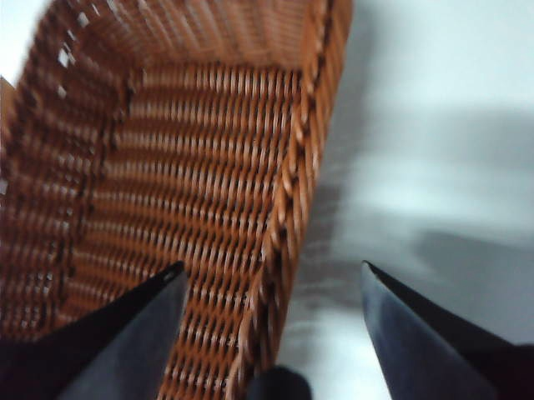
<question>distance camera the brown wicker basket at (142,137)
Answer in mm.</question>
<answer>255 mm.</answer>
